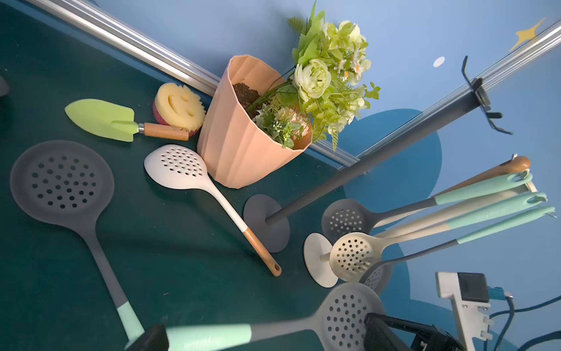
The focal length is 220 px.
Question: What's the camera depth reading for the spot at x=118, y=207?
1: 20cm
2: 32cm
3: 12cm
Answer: 2

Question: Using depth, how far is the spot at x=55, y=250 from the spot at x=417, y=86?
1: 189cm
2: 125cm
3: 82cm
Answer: 3

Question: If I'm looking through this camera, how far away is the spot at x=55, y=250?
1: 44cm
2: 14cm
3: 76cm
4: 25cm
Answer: 4

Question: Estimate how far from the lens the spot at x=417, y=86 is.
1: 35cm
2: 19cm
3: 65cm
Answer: 3

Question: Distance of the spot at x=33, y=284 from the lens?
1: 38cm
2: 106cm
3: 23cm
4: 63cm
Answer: 3

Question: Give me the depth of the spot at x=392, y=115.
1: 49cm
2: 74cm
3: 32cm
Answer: 2

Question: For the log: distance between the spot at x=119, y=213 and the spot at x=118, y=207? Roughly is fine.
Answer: 1cm

